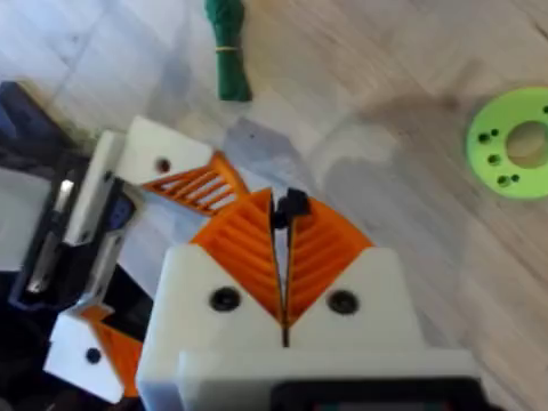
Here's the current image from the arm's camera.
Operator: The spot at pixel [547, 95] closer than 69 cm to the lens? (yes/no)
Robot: Yes
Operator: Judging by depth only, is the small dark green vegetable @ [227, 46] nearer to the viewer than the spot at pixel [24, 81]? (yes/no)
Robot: Yes
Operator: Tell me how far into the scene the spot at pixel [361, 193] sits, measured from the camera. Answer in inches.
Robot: Roughly 16 in
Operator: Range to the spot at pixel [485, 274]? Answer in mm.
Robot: Roughly 381 mm
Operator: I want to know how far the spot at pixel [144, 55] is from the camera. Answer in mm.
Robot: Roughly 423 mm
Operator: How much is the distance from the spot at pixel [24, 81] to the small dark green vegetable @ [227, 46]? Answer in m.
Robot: Roughly 0.25 m
